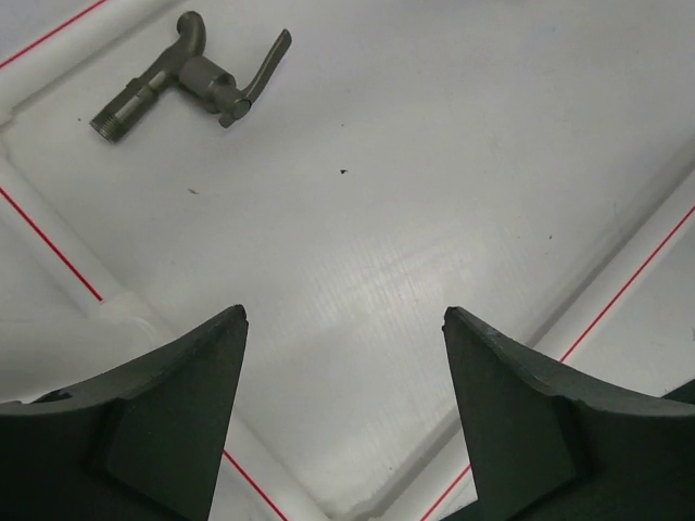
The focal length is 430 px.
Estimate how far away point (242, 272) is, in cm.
28.4
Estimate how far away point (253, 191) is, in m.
0.292
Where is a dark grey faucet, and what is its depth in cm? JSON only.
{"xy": [181, 67], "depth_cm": 27.9}
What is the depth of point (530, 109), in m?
0.334
